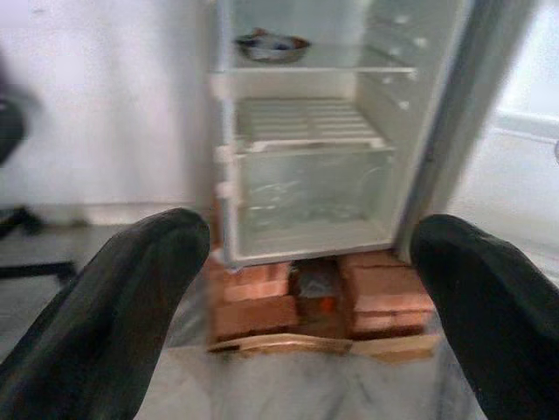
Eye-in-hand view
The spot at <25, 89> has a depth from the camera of 92.2 cm.
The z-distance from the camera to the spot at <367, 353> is 87.1 cm.
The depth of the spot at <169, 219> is 8.5 cm.
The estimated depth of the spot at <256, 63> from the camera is 65.0 cm.
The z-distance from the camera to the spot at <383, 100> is 83.2 cm.
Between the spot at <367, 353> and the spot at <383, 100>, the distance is 61.1 cm.
